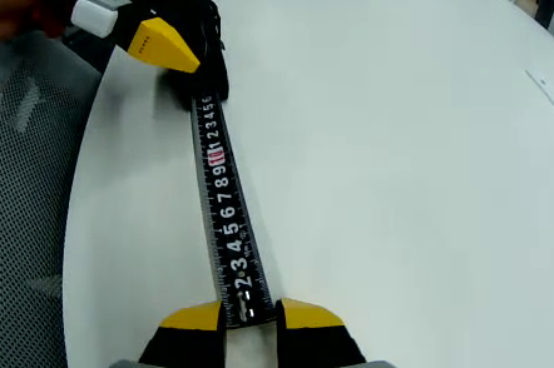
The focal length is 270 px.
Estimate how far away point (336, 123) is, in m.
0.185
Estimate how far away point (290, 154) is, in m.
0.175
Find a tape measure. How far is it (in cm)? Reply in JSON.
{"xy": [247, 302], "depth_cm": 11.5}
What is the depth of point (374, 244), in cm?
13.5
